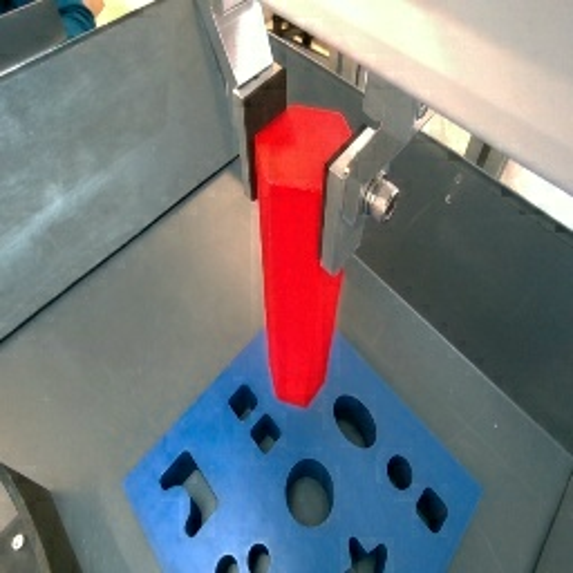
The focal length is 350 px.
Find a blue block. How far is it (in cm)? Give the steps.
Location: (383, 489)
Edges: (148, 453), (448, 453)
Size in pixels = 448 - 148 = 300 px
Actual size ≈ 27.6 cm
Distance from the camera = focal length × actual size / size in pixels = 350 × 27.6 / 300 = 32.2 cm
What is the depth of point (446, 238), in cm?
37.0
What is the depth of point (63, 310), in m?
0.450
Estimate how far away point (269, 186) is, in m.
0.132
